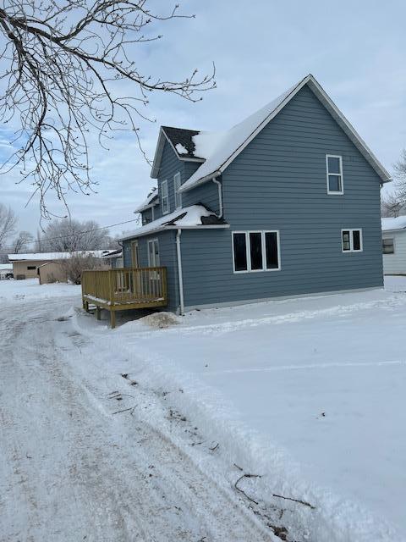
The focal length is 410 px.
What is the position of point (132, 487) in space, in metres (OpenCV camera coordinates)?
(-0.59, 1.79, 3.41)

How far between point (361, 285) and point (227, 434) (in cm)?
1347

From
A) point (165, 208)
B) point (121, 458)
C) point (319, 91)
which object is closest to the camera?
point (121, 458)

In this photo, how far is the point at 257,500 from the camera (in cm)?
312

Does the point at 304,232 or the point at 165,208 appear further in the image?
the point at 165,208

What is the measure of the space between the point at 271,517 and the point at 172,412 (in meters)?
2.20

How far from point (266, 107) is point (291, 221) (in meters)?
4.51

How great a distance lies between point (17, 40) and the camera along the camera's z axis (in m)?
5.11

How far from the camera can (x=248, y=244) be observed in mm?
13906

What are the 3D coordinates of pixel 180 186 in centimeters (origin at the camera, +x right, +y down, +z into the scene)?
(-86, -323, 1579)

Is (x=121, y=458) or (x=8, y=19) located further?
(x=8, y=19)

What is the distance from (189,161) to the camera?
618 inches

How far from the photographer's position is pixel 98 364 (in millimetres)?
7566

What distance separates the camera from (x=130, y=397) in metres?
5.60

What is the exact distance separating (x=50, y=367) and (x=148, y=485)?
4.77 m

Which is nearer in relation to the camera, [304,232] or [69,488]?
[69,488]

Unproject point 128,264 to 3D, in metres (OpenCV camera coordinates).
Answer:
(-3.48, -0.30, 19.36)

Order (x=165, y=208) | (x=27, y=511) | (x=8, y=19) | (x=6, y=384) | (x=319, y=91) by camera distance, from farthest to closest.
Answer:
(x=165, y=208) > (x=319, y=91) > (x=6, y=384) > (x=8, y=19) > (x=27, y=511)

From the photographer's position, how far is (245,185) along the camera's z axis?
45.1 ft

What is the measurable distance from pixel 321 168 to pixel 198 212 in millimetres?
5181

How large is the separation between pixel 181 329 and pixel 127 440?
6156 millimetres

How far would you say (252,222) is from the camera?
13.9 metres

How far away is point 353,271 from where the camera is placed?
52.3 feet
